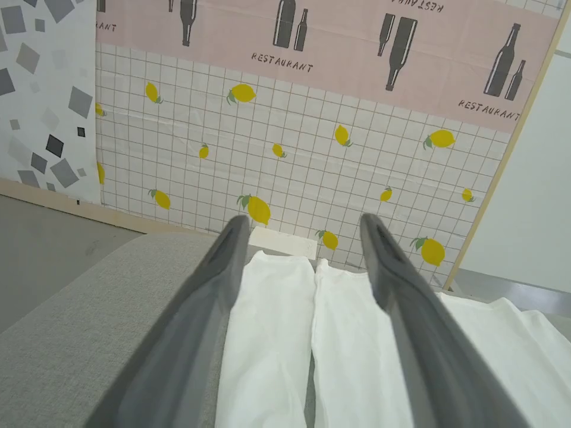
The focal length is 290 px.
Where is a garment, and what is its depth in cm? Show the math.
Position in the image: (268, 351)
Opposite edges: (226, 337), (310, 344)
Span in pixels = √((310 - 226)² + (344 - 337)²) = 84 px
Actual span ≈ 8.5 cm
Depth = focal length × actual span / span in pixels = 290 × 8.5 / 84 = 29.3 cm
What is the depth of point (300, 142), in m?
0.897
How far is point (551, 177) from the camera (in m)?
1.010
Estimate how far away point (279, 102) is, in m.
0.864
